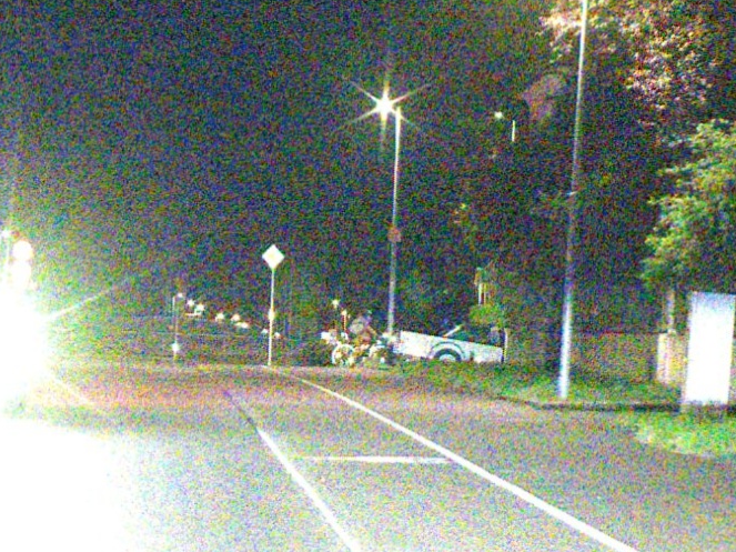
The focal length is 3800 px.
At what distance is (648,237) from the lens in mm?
59266

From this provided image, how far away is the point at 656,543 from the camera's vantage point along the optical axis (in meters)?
23.3

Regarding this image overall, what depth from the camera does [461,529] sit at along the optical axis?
24216mm

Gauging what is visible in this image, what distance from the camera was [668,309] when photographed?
197ft
